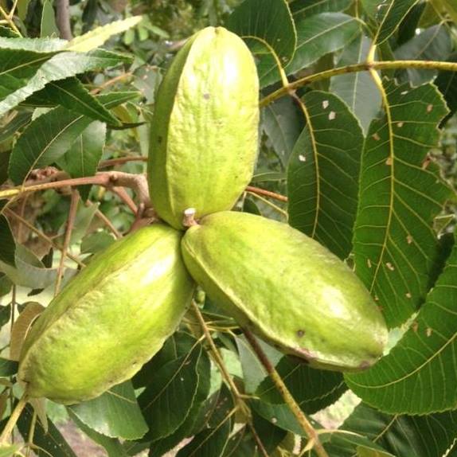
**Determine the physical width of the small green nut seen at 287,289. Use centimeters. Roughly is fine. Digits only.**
2

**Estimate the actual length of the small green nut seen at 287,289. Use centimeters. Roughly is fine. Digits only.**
5

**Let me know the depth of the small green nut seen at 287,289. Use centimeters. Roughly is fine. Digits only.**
20

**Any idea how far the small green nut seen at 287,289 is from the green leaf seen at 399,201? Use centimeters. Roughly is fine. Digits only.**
4

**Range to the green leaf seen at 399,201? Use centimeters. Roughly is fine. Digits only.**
22

